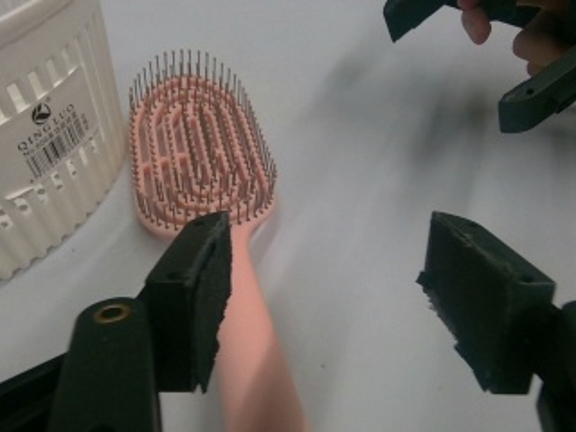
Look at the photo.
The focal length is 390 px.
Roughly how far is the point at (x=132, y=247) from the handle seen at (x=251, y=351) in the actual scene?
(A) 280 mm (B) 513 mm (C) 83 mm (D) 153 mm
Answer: C
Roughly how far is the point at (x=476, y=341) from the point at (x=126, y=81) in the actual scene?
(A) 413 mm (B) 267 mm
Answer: B
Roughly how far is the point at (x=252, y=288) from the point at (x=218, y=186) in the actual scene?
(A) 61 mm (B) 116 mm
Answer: A
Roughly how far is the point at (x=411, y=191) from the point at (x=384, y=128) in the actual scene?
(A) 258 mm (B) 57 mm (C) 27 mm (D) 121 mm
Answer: B
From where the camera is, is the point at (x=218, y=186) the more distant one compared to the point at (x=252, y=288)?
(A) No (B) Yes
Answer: B
